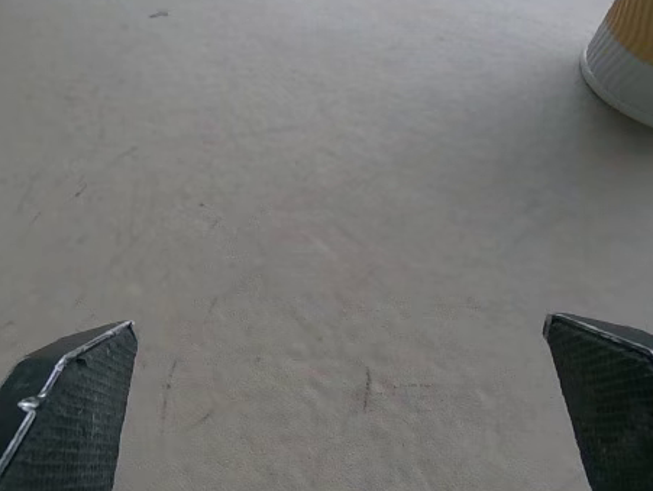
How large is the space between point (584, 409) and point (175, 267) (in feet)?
0.389

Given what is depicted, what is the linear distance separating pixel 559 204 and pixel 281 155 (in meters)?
0.094

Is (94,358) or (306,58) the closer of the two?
(94,358)

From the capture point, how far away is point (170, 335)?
6.09 inches

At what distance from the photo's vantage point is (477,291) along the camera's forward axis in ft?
0.551

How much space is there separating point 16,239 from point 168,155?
0.058m

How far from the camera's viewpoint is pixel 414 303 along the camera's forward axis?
16.5 centimetres

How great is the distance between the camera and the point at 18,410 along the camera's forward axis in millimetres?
62

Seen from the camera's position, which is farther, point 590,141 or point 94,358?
point 590,141

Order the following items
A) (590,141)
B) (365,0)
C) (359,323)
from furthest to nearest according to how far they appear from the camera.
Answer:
(365,0) → (590,141) → (359,323)

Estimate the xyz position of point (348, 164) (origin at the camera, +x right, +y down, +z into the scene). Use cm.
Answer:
(0.7, -2.8, 20.1)

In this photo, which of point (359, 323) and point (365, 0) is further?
point (365, 0)

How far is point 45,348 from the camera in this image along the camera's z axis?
0.249 ft

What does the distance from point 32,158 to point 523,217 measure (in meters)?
0.169

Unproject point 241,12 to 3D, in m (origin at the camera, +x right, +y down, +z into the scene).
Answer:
(-0.039, -0.106, 0.263)

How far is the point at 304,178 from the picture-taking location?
19.6cm

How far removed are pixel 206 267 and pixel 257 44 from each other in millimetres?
120

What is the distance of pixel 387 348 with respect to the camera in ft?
0.509

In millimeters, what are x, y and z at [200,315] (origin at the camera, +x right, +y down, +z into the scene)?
(-36, 20, 159)

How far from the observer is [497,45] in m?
0.250

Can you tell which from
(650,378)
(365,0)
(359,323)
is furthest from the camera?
(365,0)

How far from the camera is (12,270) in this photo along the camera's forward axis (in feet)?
0.547

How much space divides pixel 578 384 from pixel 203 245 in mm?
117
